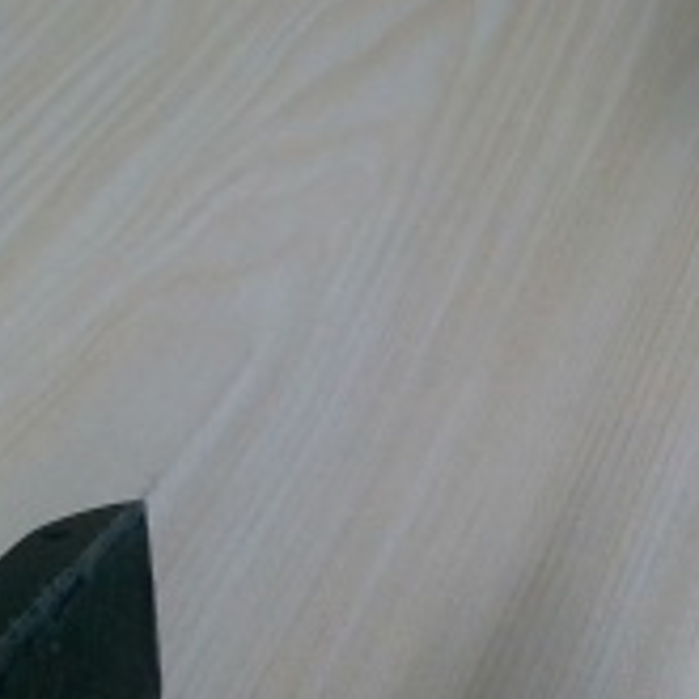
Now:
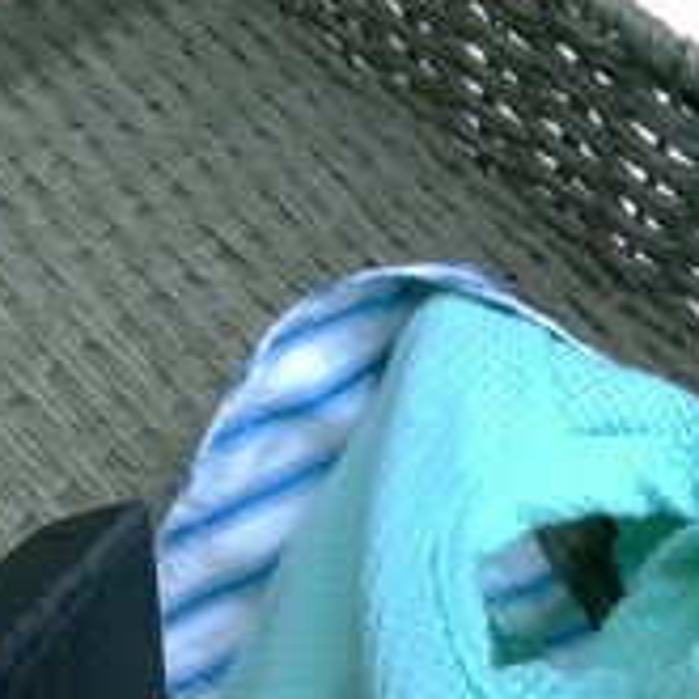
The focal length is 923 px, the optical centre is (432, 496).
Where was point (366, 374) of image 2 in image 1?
out of view
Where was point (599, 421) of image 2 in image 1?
out of view
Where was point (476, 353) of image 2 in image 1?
out of view
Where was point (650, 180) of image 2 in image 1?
out of view
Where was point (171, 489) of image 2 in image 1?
out of view
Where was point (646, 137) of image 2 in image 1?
out of view
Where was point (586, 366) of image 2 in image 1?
out of view
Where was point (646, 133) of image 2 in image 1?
out of view
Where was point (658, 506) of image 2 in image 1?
out of view
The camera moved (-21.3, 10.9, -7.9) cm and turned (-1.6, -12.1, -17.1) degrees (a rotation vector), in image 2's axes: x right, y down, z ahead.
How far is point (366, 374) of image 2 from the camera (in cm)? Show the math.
Same point in image 1: out of view, so can't triangulate
Depth ~ 17.6 cm
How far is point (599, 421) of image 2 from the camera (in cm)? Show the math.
Same point in image 1: out of view, so can't triangulate
Depth ~ 16.2 cm
